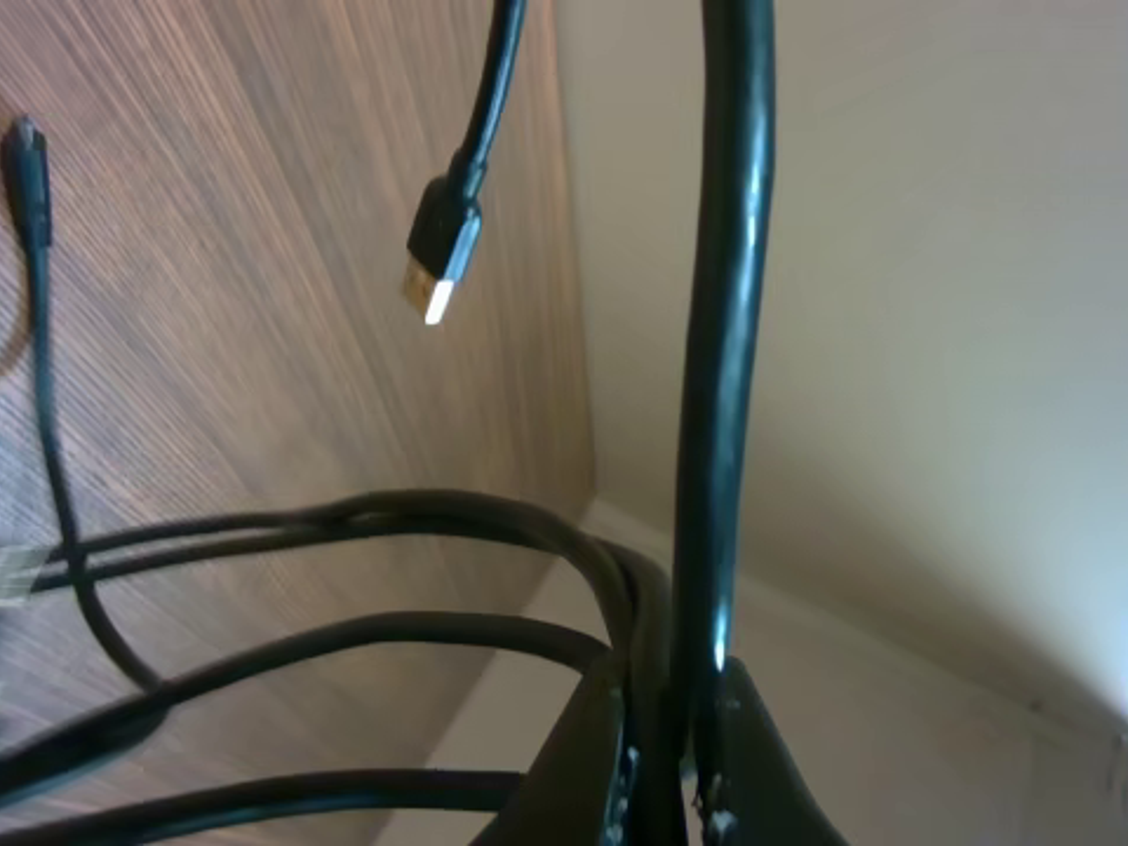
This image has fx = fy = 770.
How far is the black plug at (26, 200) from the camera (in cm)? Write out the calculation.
Physical size ≈ 4.3 cm
Edges: (19, 119), (30, 247)
Apparent size = √((30 - 19)² + (247 - 119)²) = 128 px
Distance = focal length × physical size / apparent size = 770 × 4.3 / 128 = 25.9 cm
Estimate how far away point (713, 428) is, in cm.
8.2
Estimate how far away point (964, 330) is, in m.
0.547
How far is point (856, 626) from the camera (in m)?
0.995
